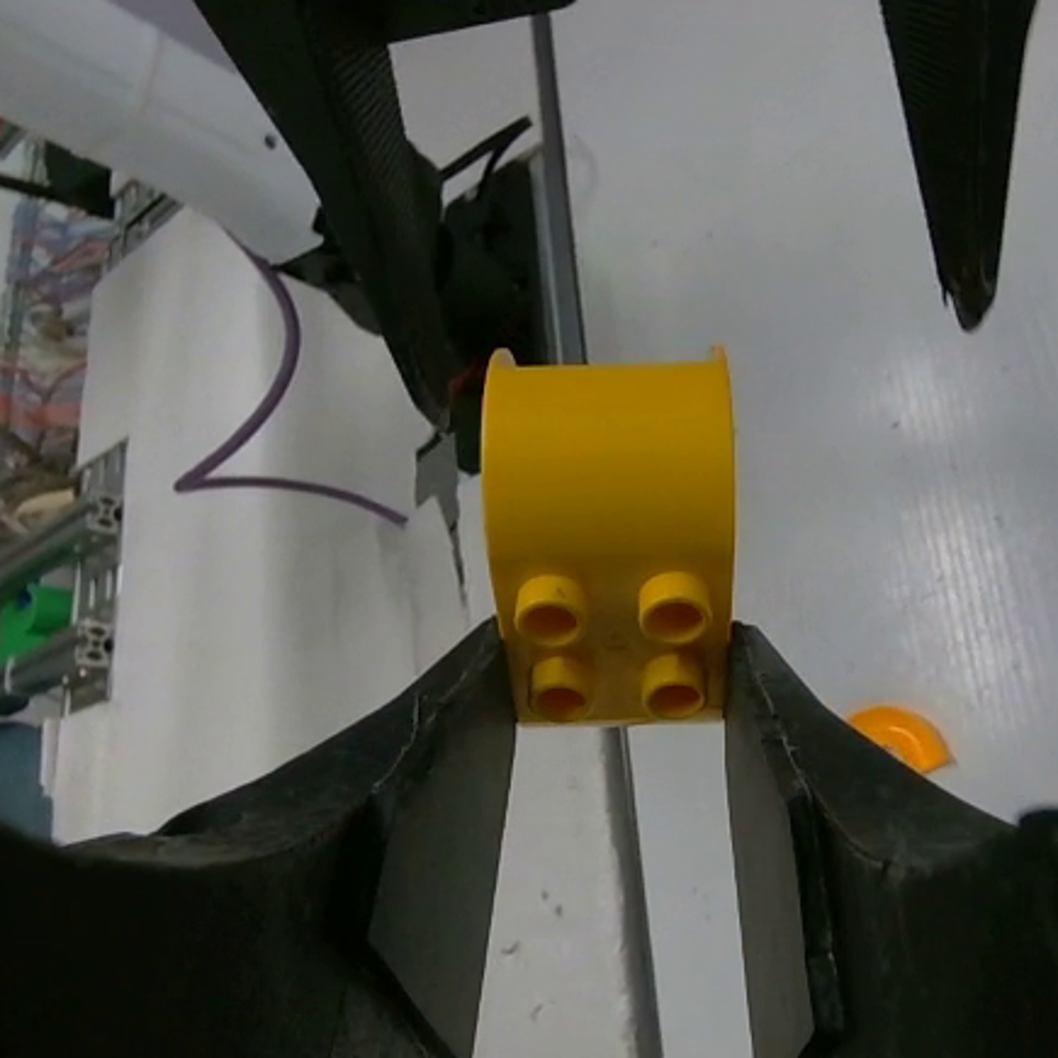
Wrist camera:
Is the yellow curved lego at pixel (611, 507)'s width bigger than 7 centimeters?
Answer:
no
